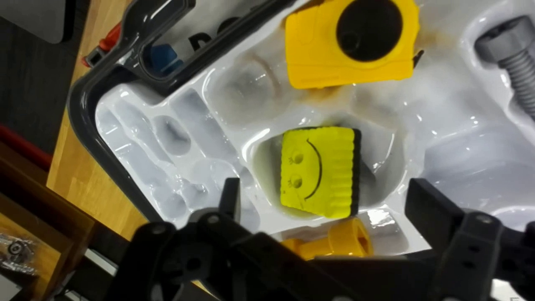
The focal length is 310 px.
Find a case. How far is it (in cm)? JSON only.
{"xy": [250, 96], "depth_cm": 18.0}
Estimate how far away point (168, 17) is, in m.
0.17
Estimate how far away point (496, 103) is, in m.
0.14
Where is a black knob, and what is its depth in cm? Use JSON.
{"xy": [355, 46], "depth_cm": 14.3}
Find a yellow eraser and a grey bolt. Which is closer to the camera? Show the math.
Yellow eraser: at (319, 171), depth ≈ 16.6 cm
Grey bolt: at (514, 54), depth ≈ 13.1 cm
Depths: 13.1 < 16.6
Answer: grey bolt
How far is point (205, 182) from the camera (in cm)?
21.9
